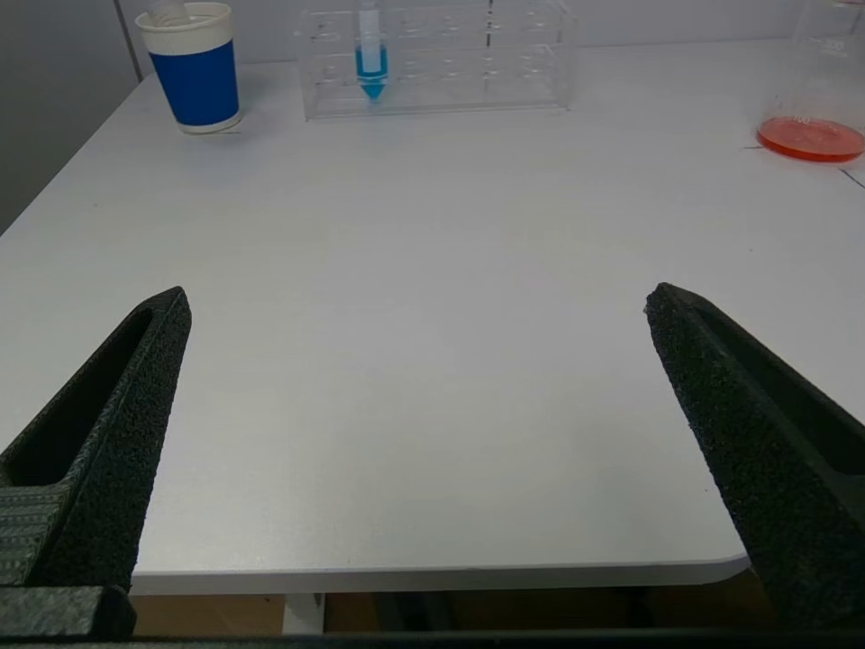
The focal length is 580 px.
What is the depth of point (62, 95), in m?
0.774
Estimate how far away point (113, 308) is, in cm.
33.9
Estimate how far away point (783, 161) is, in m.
0.429
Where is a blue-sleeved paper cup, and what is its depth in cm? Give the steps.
Pixel: (191, 48)
Edge pixels: (159, 77), (233, 59)
Size in the image = √((233 − 159)² + (77 − 59)²) = 76 px
Physical size ≈ 6.4 cm
Distance = focal length × physical size ÷ size in the image = 580 × 6.4 ÷ 76 = 48.8 cm
